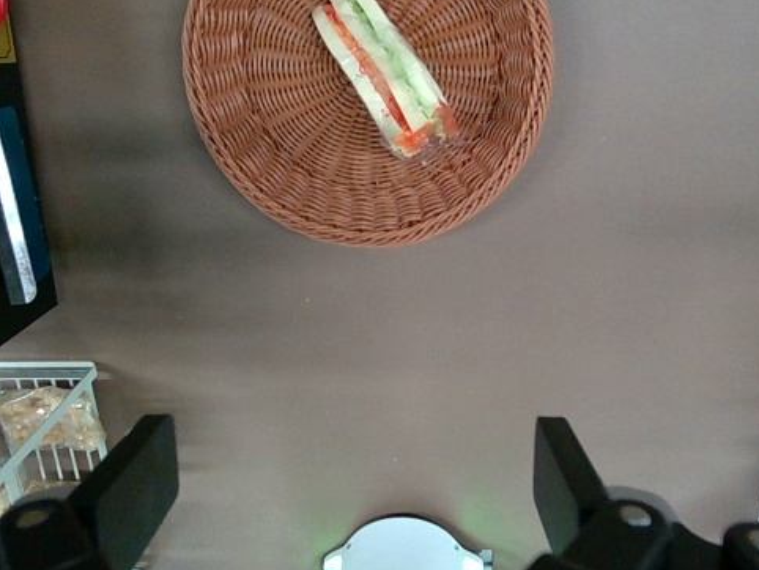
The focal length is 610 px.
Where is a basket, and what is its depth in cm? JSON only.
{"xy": [260, 145], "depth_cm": 53.6}
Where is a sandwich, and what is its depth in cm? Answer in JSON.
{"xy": [381, 68], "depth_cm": 44.0}
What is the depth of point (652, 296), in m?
0.59
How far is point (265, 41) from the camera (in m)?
0.52
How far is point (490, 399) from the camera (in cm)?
64.1
